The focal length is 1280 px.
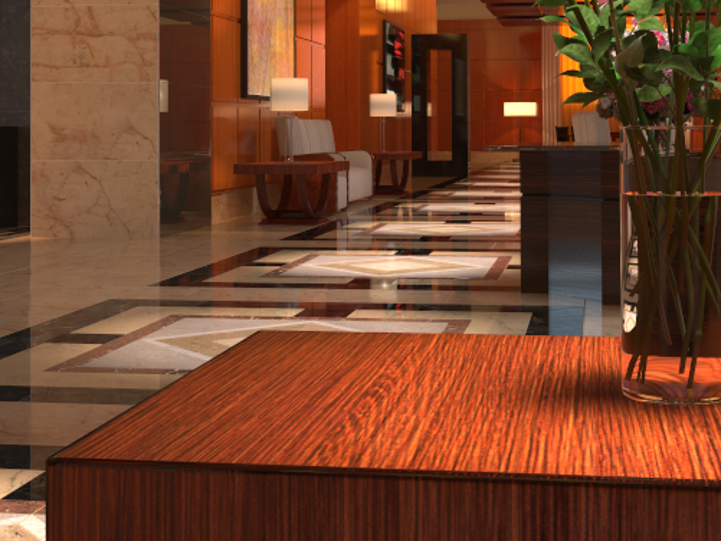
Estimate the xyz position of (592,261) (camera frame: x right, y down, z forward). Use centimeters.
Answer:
(111, -5, 612)

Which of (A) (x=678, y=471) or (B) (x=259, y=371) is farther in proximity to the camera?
(B) (x=259, y=371)

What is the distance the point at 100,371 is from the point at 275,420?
3.28 m

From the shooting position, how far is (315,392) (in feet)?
4.66

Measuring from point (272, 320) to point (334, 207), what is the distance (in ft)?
21.5

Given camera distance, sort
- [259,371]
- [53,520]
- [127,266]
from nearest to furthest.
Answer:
[53,520], [259,371], [127,266]

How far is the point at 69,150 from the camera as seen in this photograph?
9.89 metres

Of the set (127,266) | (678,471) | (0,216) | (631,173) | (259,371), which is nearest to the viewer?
(678,471)

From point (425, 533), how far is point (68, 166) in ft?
30.1

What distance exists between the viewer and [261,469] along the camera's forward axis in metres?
1.12

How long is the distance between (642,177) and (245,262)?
22.2ft

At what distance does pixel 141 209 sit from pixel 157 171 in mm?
314

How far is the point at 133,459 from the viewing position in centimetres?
114

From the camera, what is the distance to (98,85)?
979cm

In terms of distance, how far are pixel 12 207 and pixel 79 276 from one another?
401cm

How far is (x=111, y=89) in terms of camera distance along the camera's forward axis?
9.77m

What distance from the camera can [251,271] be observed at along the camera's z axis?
7.52 m

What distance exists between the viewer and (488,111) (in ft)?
109

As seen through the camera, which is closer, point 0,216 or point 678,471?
point 678,471

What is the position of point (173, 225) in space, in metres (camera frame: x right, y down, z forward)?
(-1.47, -0.36, 10.13)

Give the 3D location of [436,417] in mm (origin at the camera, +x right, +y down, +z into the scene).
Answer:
(76, 144, 1289)

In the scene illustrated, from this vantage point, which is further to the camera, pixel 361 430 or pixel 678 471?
pixel 361 430

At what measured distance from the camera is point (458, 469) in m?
1.10
